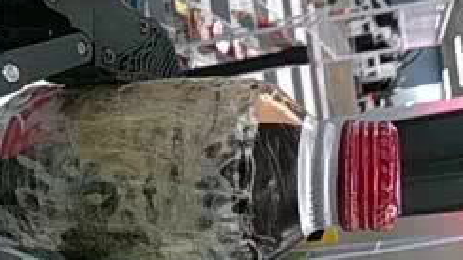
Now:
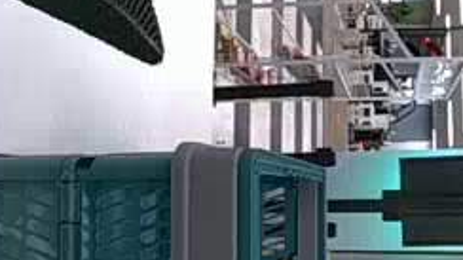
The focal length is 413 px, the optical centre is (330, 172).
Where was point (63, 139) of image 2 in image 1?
out of view
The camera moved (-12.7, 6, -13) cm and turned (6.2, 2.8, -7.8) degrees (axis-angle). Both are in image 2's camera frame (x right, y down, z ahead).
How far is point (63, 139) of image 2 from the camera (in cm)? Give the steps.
Same point in image 1: out of view, so can't triangulate
Depth by eye ≈ 44.2 cm
